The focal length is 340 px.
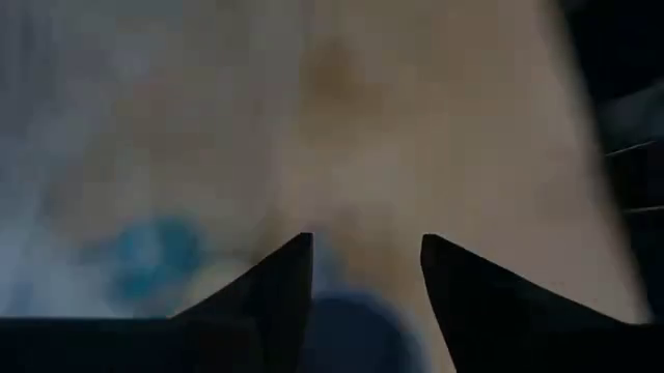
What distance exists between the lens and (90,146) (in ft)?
0.967

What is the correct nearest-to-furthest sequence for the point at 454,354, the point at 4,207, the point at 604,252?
the point at 454,354 → the point at 604,252 → the point at 4,207

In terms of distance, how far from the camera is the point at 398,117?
10.83 inches

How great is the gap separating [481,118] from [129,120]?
302 millimetres

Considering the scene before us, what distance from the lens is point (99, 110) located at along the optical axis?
0.300 metres

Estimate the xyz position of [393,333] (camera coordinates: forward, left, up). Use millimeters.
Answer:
(248, -44, -106)

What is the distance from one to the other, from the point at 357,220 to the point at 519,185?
128 mm

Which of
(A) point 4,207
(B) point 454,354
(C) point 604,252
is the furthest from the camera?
(A) point 4,207

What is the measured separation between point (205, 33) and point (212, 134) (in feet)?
0.317

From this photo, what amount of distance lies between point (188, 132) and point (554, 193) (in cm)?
30.2

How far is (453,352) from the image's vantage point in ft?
0.277

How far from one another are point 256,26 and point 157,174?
15.8 cm

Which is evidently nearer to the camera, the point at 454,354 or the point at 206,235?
the point at 454,354

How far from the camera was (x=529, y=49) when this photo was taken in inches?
10.80

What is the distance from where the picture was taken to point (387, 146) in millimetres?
272

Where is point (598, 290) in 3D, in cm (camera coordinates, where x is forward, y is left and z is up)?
(24.1, -19.1, -7.3)

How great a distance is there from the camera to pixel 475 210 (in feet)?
0.846

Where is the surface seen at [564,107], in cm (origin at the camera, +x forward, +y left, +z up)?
(26.5, -18.3, 6.6)

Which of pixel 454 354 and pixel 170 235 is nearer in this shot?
pixel 454 354

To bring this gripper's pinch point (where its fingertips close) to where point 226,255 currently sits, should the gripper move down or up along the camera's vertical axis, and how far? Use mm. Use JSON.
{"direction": "down", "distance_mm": 33}

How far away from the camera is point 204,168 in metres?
0.282

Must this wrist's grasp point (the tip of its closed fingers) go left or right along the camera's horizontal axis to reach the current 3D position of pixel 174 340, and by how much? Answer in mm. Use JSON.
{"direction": "left", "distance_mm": 27}

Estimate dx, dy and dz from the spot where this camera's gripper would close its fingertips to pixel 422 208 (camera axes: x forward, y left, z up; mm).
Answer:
(152, -58, 4)

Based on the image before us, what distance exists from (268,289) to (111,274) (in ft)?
0.890

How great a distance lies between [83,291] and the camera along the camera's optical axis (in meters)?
0.272

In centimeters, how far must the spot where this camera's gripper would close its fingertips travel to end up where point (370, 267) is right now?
15.4
